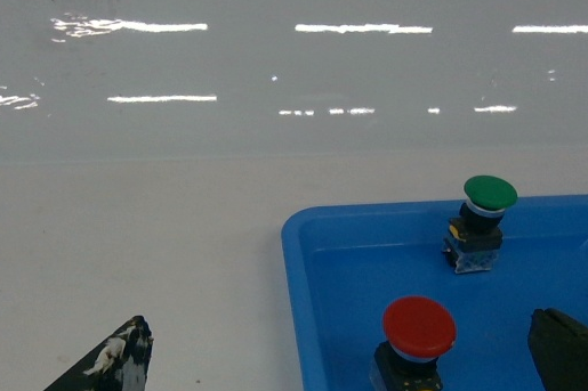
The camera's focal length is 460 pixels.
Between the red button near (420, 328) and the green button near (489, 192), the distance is 0.150 meters.
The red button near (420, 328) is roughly 0.037 meters across.
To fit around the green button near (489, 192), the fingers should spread 0.038 meters.
